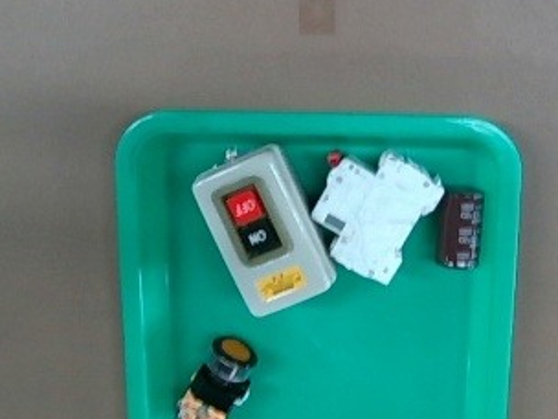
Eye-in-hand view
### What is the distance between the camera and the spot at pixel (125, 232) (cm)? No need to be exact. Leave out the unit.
48

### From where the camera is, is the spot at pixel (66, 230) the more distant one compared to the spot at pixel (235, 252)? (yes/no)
Yes.

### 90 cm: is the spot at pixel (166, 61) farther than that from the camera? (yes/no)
No.

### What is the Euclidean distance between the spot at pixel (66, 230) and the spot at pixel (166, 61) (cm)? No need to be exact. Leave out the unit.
14

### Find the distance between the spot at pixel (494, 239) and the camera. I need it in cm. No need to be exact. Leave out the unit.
47

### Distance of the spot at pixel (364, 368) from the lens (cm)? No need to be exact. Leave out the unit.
51

